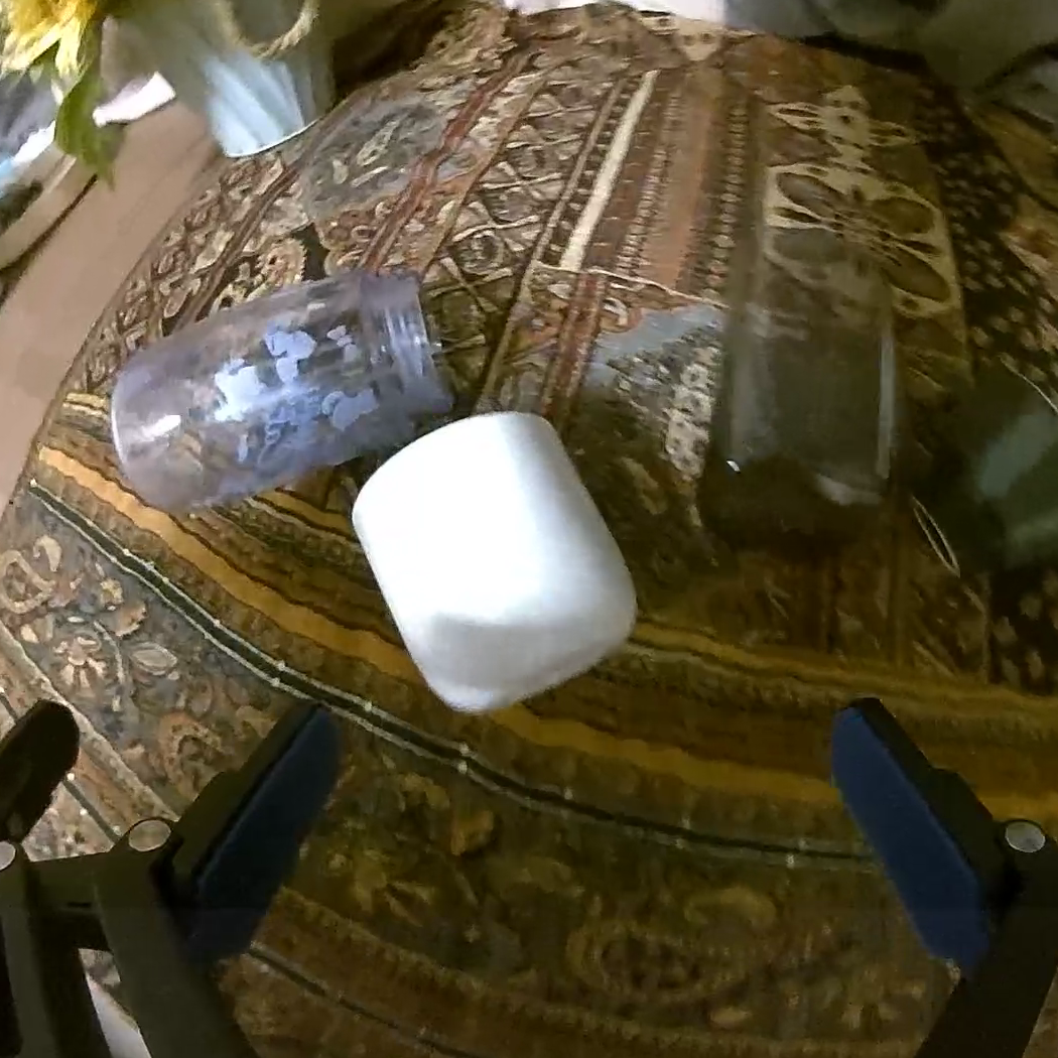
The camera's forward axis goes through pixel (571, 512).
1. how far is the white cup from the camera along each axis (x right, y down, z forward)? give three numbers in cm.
(-2.1, 0.8, 15.0)
